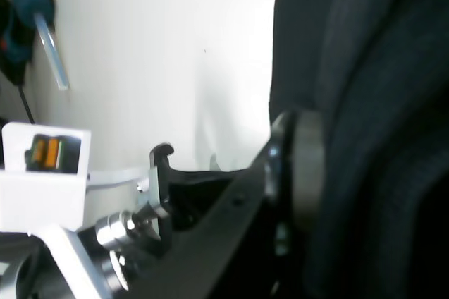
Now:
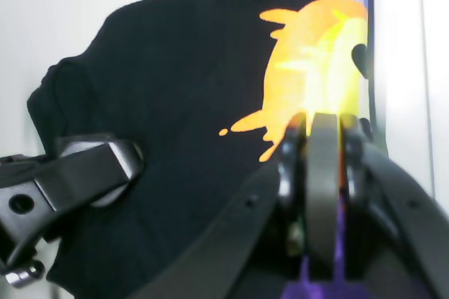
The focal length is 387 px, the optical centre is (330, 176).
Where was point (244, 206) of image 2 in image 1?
on the gripper
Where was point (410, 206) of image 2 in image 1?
on the gripper
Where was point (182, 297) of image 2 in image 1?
on the gripper
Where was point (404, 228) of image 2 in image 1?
on the gripper
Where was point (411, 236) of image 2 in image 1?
on the gripper
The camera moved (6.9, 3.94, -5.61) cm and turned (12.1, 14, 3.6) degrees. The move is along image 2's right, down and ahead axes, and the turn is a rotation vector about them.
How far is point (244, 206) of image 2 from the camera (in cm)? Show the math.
Match in image 1: it moves with the camera, so can't triangulate
Depth by eye ≈ 8.5 cm
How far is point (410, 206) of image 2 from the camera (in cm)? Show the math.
Match in image 1: it moves with the camera, so can't triangulate
Depth by eye ≈ 8.2 cm
